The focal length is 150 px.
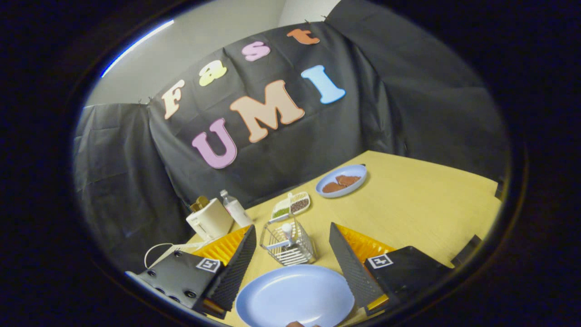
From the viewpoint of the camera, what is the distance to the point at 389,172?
0.444 meters

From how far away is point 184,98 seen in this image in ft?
2.432

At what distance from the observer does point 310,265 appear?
215mm

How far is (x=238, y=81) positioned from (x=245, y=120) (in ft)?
1.057

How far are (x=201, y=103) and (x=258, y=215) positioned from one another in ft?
2.900

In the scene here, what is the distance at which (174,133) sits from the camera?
0.791 metres

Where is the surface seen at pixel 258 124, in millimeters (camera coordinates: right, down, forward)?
(-203, -296, 799)

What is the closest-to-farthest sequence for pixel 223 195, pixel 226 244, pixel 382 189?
pixel 226 244, pixel 382 189, pixel 223 195

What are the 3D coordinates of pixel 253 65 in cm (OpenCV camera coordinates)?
(-26.3, -76.7, 70.3)

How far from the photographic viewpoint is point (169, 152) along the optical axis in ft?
2.617

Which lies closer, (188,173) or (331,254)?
(331,254)

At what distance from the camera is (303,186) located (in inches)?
27.32

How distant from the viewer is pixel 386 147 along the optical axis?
2.429 ft

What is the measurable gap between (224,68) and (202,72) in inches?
7.74

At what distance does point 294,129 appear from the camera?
0.800 m

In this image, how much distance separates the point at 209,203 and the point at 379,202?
0.639m

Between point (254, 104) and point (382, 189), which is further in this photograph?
point (254, 104)

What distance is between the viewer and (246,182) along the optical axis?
89.9cm

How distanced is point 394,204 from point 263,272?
14.11 inches

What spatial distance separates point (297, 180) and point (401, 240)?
72.3cm

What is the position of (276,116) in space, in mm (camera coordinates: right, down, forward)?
(-100, -344, 785)

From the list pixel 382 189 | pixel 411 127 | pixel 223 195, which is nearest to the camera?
pixel 382 189
